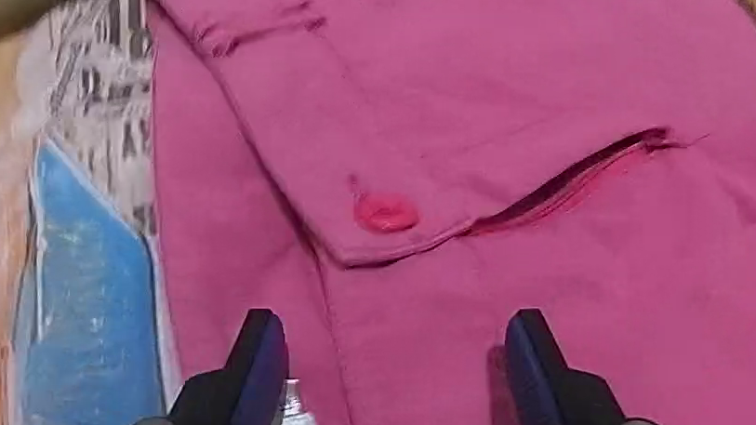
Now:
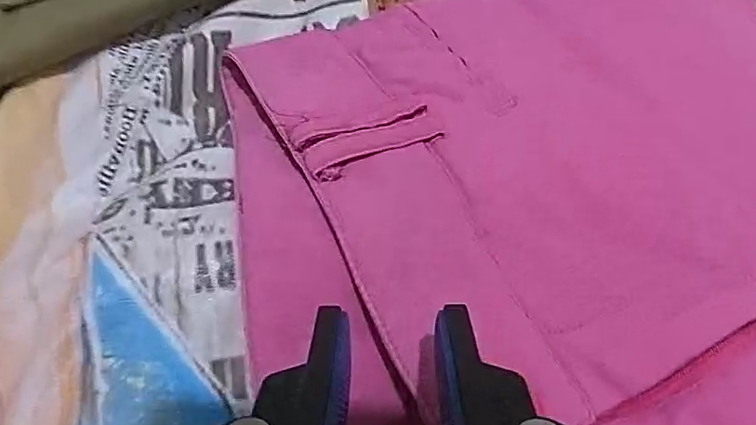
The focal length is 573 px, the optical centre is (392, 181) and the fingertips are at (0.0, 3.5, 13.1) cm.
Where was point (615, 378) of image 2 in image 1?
[490, 190]
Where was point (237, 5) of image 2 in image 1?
out of view
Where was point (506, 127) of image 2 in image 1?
[386, 15]
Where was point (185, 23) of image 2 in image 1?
out of view
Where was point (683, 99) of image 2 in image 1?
out of view
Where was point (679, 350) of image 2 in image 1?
[555, 163]
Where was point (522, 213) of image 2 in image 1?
[398, 72]
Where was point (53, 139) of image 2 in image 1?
[12, 82]
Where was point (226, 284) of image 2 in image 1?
[146, 148]
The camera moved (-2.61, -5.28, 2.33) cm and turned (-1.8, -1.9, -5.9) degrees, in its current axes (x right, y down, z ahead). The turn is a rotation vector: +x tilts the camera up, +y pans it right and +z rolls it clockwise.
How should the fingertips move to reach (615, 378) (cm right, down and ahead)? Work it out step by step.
Match in image 1: (490, 190)
Lens distortion: too large to triangulate
Depth ≈ 14.1 cm
Right of the camera ≈ 6.1 cm
Down from the camera ≈ 5.4 cm
From the fingertips = (right, down, depth) − fingertips = (6.1, 5.4, 14.1) − (0.0, 3.5, 13.1) = (6.1, 1.9, 1.0) cm
Is that point where the fingertips would close? no
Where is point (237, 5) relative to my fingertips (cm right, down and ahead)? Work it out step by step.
Match in image 1: out of view, so can't triangulate
Depth ≈ 22.6 cm
Right of the camera ≈ -6.5 cm
Down from the camera ≈ -7.4 cm
From the fingertips = (right, down, depth) − fingertips = (-6.5, -7.4, 22.6) − (0.0, 3.5, 13.1) = (-6.5, -10.9, 9.5) cm
Is that point where the fingertips would close? no
